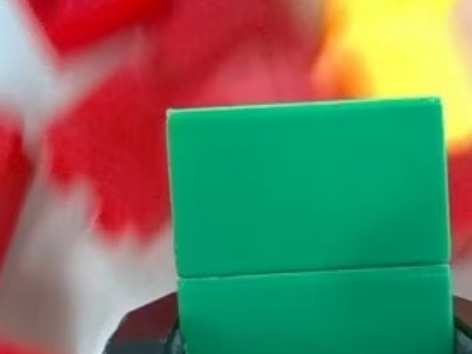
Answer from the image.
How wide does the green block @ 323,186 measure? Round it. ~2 centimetres
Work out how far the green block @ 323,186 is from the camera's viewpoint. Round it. ~8 centimetres
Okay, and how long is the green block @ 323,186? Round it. ~3 centimetres
